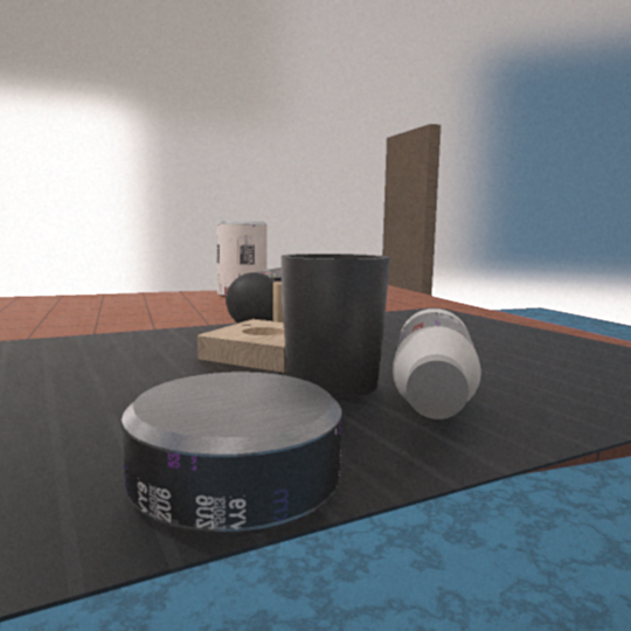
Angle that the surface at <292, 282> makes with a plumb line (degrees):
2
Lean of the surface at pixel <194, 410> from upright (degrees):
90
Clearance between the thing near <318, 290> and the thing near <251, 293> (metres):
0.138
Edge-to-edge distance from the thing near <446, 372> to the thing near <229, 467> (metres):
0.053
